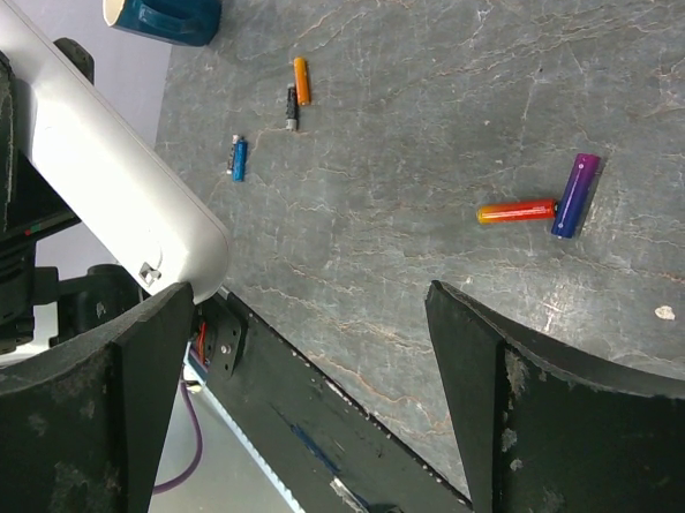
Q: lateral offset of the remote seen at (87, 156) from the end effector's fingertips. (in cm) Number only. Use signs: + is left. 7.2
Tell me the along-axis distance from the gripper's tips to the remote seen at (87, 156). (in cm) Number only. 3.4
